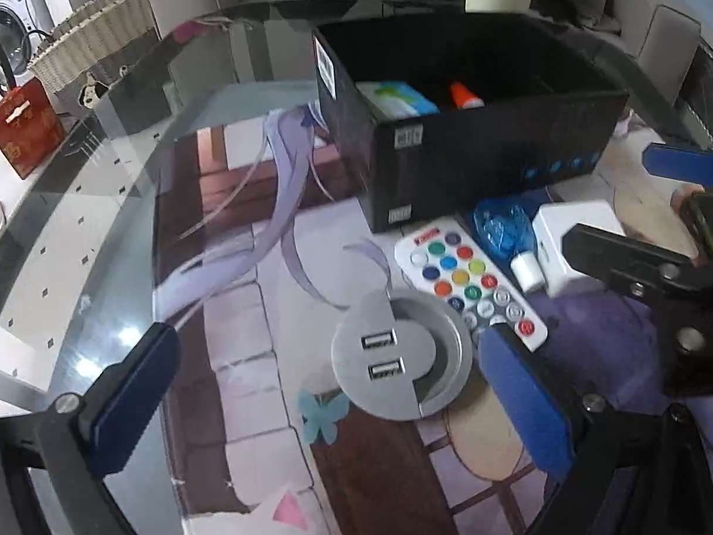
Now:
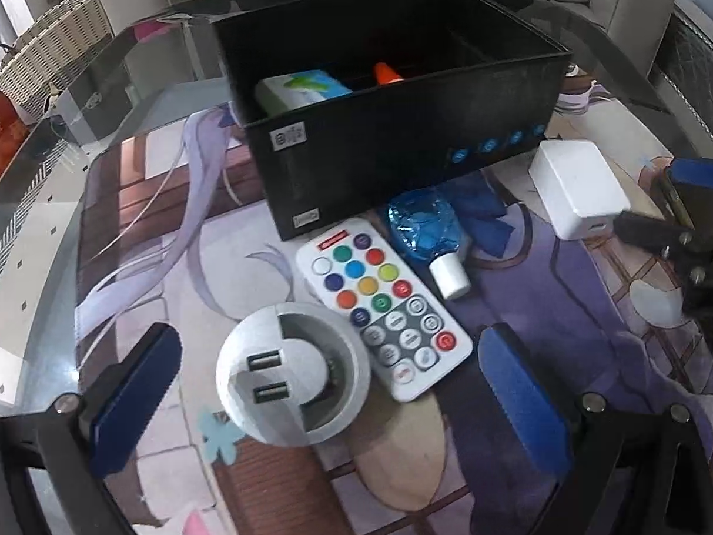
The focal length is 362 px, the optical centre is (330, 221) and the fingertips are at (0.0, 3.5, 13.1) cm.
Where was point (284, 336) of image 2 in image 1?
[395, 318]
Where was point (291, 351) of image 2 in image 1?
[403, 331]
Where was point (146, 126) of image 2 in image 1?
[204, 122]
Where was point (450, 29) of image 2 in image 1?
[522, 59]
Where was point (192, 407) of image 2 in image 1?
[291, 390]
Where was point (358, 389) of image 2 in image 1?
[462, 367]
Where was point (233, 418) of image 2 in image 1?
[346, 395]
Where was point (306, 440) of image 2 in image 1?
[417, 413]
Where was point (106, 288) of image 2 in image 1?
[190, 271]
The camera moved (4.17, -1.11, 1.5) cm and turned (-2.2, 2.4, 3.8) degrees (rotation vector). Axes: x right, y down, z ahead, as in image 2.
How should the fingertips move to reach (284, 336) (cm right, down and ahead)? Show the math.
Match in image 1: (395, 318)
Lens distortion: small
With the camera's turn undone = (395, 318) rotated by (2.2, -2.4, -3.8) degrees = (385, 299)
Parallax in x = 385 - 284 = 101 px
Pixels from centre = 385 - 330 = 55 px
Depth = (focal length · move right - pixels from centre · move ahead) / parallax = (362 · 4.17 - 55 · 1.5) / 101 = (1509.54 - 82.5) / 101 = 1427.04 / 101 = 14.1 cm
Right of the camera ≈ -1.9 cm
Down from the camera ≈ 4.7 cm
From the fingertips = (right, down, depth) - fingertips = (-1.9, 4.7, 14.1) - (0.0, 3.5, 13.1) = (-1.9, 1.2, 1.0) cm
Would the fingertips close on that exact spot? maybe
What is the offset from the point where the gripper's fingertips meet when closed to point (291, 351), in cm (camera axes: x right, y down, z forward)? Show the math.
Match in image 1: (403, 331)
Lens distortion: small
With the camera's turn undone = (403, 331) rotated by (2.2, -2.4, -3.8) degrees = (393, 311)
Parallax in x = 393 - 291 = 102 px
Pixels from centre = 393 - 330 = 63 px
Depth = (focal length · move right - pixels from centre · move ahead) / parallax = (362 · 4.17 - 63 · 1.5) / 102 = (1509.54 - 94.5) / 102 = 1415.04 / 102 = 13.9 cm
Right of the camera ≈ -1.6 cm
Down from the camera ≈ 5.2 cm
From the fingertips = (right, down, depth) - fingertips = (-1.6, 5.2, 13.9) - (0.0, 3.5, 13.1) = (-1.6, 1.7, 0.8) cm
Would the fingertips close on that exact spot? no
